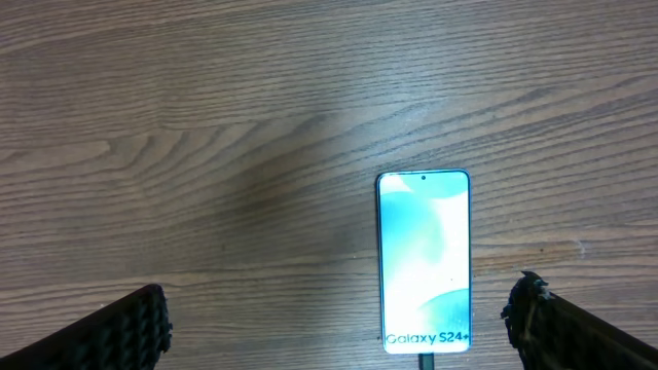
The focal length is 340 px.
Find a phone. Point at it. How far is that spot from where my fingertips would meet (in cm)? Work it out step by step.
Where the fingertips would meet: at (326, 304), depth ~ 9.5 cm
Phone: at (424, 196), depth ~ 27.2 cm
Forward = object depth - fingertip depth = 27.2 - 9.5 = 17.7 cm
Right of the fingertips ~ 7.7 cm
Down from the fingertips ~ -2.5 cm
Total distance = sqrt(forward**2 + right**2 + down**2) = sqrt(17.7**2 + 7.7**2 + (-2.5)**2) = 19.5 cm
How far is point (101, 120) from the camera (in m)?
0.283
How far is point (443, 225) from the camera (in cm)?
27.4
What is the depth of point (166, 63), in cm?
27.6
